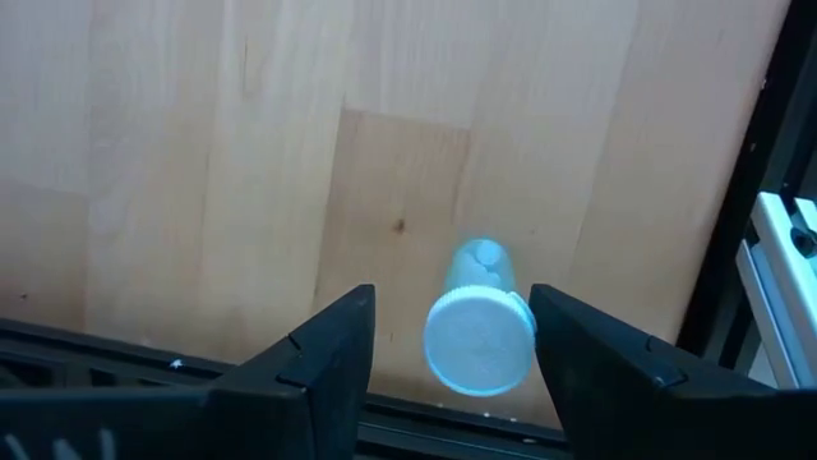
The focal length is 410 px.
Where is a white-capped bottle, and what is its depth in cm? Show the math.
Location: (479, 335)
Opposite edges: (427, 317), (532, 317)
Apparent span = 532 - 427 = 105 px
Physical span ≈ 2.5 cm
Distance from the camera = focal length * physical span / apparent span = 410 * 2.5 / 105 = 9.8 cm
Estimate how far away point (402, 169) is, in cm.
15.4
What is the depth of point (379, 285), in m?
0.163
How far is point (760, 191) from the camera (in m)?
0.149
